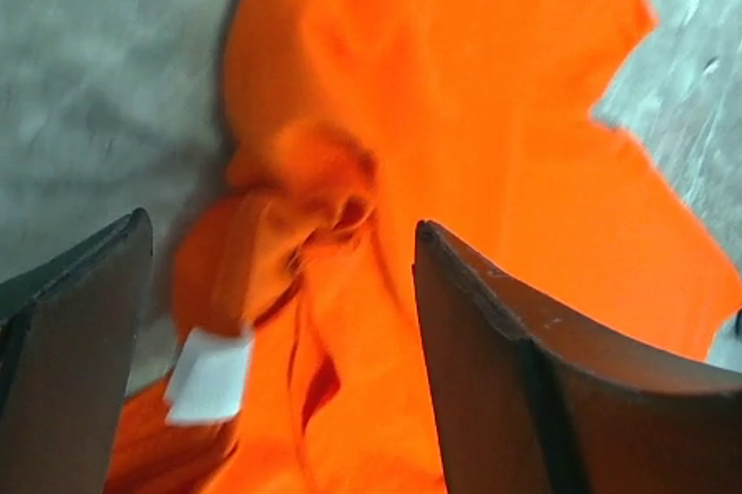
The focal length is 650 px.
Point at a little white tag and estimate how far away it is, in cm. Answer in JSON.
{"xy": [206, 383], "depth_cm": 17.7}
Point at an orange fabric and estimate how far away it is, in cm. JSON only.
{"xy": [444, 9], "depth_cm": 24.0}
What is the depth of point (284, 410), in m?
0.234
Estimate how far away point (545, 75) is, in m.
0.299
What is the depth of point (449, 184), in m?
0.271
